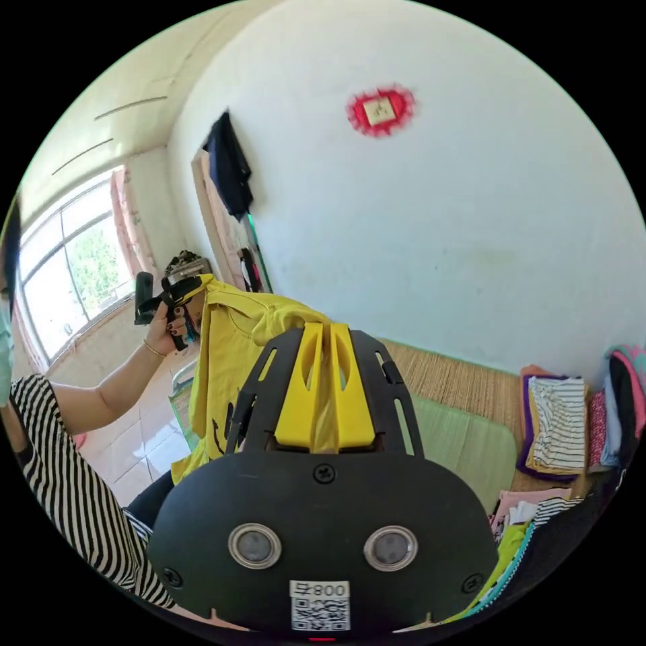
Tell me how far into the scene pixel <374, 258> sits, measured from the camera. 84.3 cm
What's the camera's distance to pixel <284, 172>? 85.4 cm
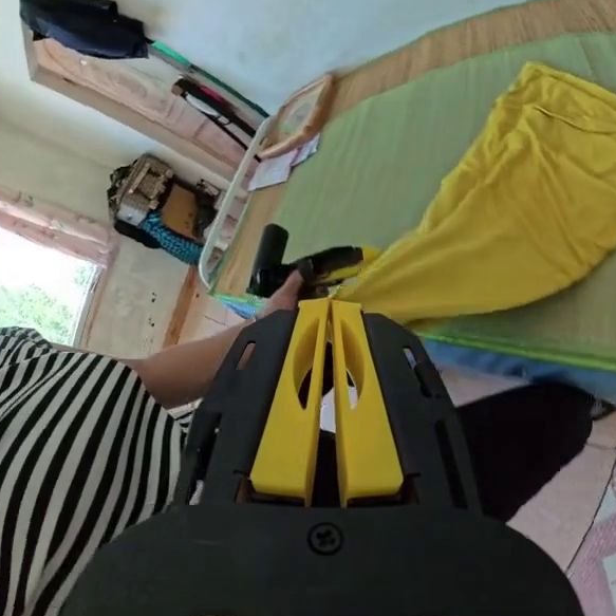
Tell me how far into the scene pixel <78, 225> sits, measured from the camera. 267.7 cm
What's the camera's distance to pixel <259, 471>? 6.1 cm
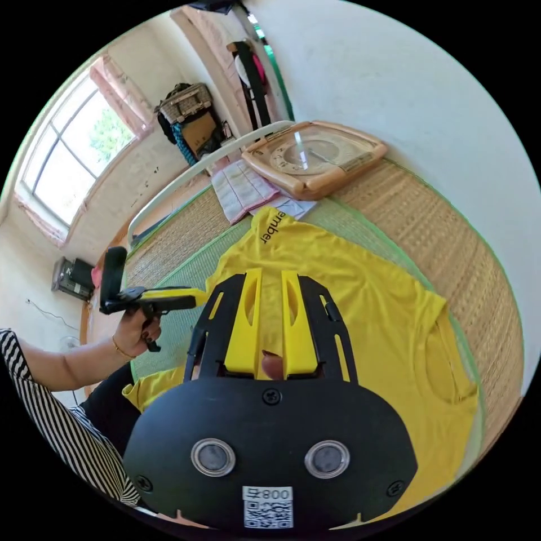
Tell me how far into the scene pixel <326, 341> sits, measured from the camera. 6.9 cm
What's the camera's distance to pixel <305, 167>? 44.3 cm
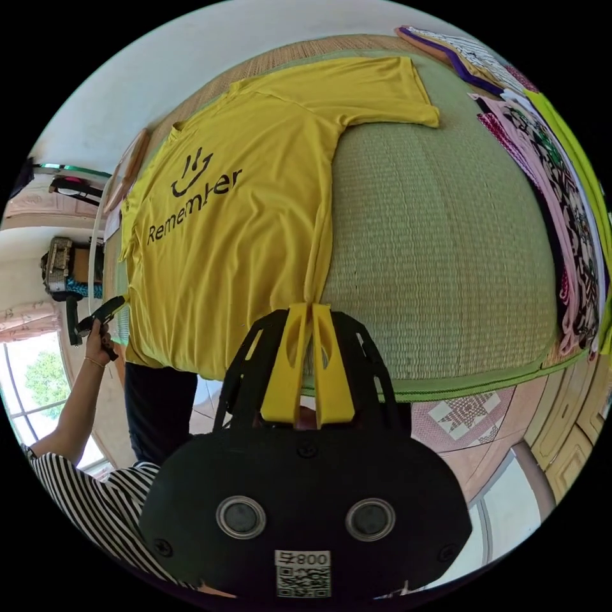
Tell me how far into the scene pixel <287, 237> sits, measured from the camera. 22.0 cm
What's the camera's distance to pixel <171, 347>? 31.0 cm
